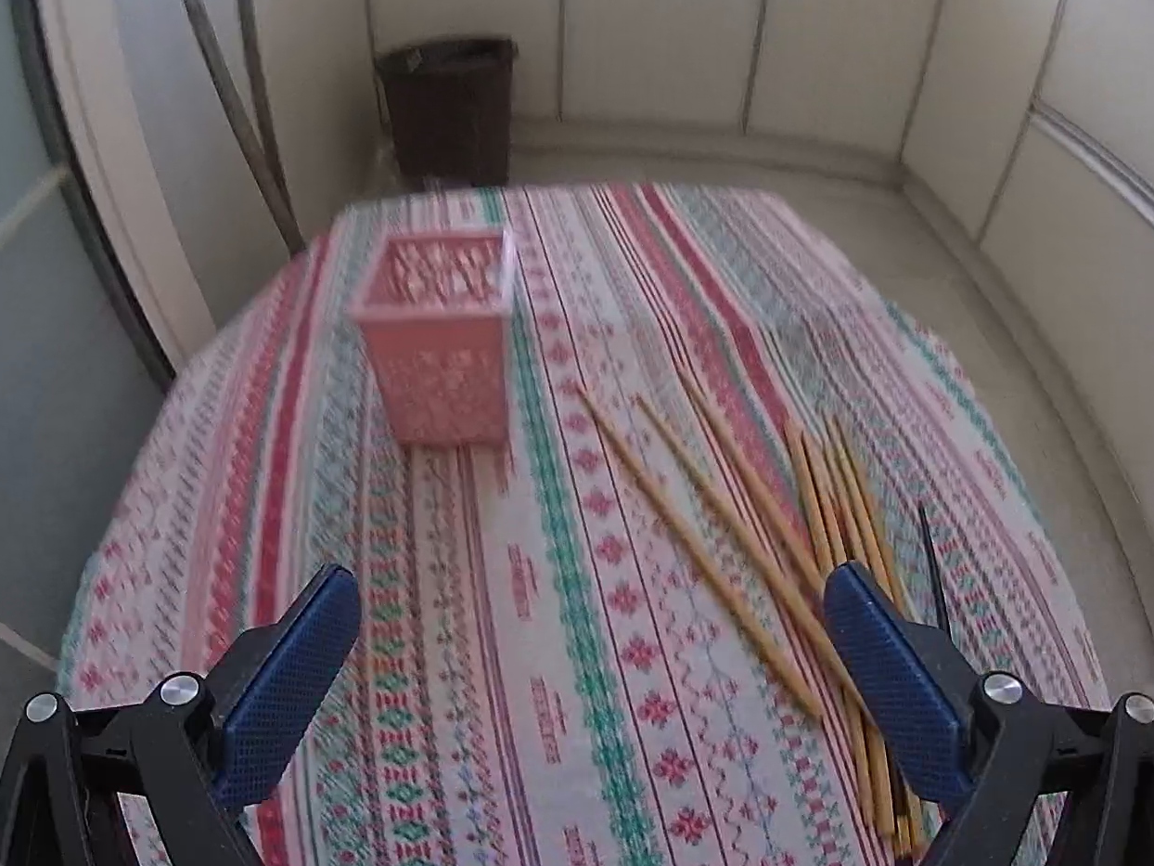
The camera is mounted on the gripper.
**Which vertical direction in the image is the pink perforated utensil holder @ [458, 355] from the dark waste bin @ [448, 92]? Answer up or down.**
down

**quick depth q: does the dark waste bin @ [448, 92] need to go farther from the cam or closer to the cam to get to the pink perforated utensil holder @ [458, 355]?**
closer

